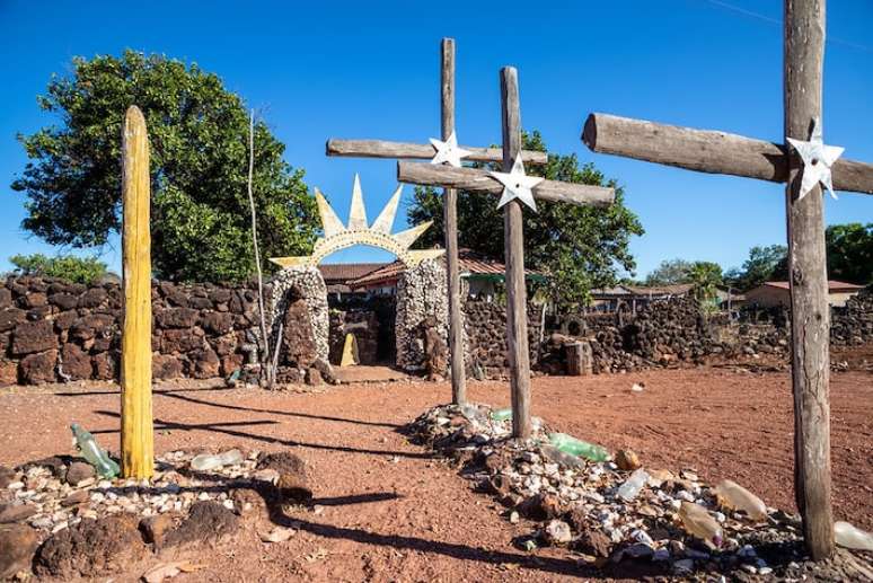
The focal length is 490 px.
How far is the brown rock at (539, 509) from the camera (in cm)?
353.3
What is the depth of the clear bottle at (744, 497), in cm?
336.4
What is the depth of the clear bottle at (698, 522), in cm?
300.8
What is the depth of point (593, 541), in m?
3.023
